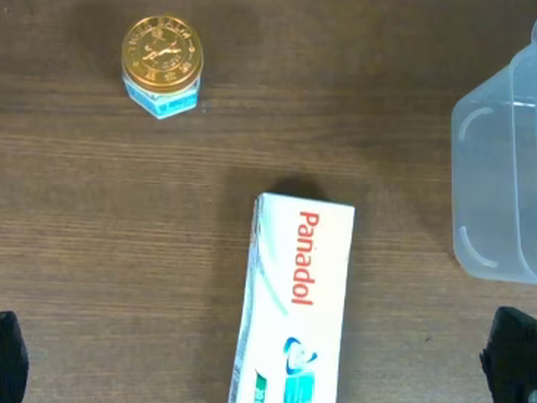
Q: Quick check: the gold lid wider than 1.6 cm?
[A] Yes [B] No
A: [A]
